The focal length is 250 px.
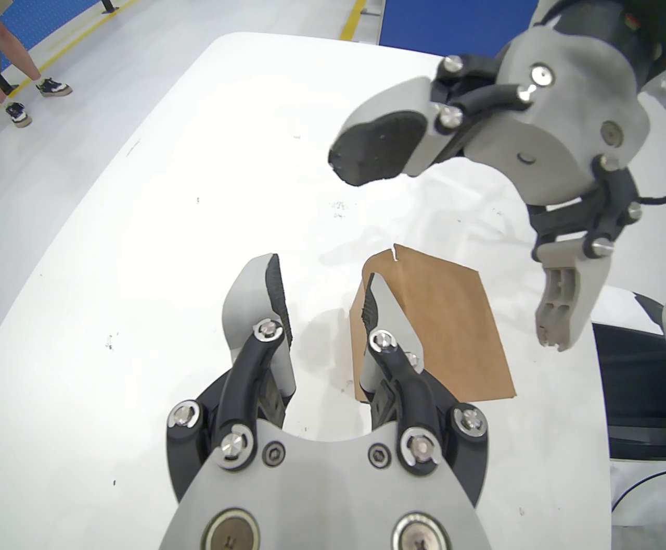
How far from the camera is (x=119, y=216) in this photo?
0.28 metres

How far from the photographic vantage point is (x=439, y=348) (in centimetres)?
11.5

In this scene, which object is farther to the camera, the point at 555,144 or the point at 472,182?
the point at 472,182

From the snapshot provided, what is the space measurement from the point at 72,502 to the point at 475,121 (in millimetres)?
362

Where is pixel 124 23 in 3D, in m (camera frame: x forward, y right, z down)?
(2.001, -1.837, -2.368)

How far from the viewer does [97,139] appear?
4.345 feet

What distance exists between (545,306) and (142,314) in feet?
1.01

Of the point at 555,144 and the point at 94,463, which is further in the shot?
the point at 94,463

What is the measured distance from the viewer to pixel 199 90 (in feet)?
1.26

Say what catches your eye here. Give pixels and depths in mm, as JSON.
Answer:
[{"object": "carton", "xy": [441, 334], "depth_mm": 120}]

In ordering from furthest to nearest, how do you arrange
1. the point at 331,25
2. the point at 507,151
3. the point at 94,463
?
the point at 331,25
the point at 94,463
the point at 507,151

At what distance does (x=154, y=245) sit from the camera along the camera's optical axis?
0.872 ft

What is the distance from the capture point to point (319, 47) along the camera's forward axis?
44.6 centimetres

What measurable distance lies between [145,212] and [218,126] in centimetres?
16.4

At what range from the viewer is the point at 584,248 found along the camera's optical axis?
0.328 ft

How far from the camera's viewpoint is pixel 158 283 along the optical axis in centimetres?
24.8

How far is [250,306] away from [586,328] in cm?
33.1

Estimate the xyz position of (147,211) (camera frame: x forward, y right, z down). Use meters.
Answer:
(0.285, -0.207, -0.082)
